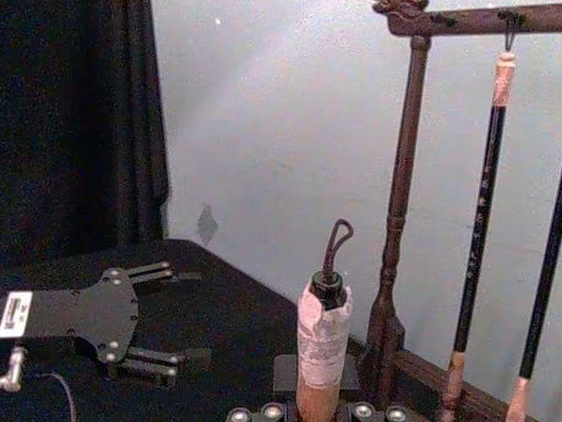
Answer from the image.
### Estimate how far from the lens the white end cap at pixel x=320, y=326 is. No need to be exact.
5 inches.

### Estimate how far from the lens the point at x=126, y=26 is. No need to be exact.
35 inches.

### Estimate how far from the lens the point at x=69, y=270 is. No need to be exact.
30 inches.

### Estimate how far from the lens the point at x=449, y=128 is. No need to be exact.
17 inches.

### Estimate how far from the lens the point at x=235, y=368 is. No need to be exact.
20 inches.

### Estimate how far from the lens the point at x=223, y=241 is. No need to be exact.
32 inches.

